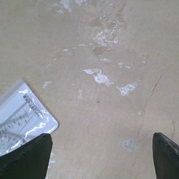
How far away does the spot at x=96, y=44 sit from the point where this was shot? Looks like 11.7 in.
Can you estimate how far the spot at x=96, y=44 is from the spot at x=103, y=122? roughly 4.0 in
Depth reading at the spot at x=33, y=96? Somewhere near 12.2 in.
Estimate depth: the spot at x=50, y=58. Maybe 12.2 in.
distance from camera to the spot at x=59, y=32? About 12.2 in.
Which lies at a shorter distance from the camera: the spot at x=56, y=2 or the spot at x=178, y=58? Pretty sure it's the spot at x=178, y=58.
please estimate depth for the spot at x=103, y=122 11.3 in.
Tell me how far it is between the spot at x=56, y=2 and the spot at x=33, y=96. Just about 5.1 in.
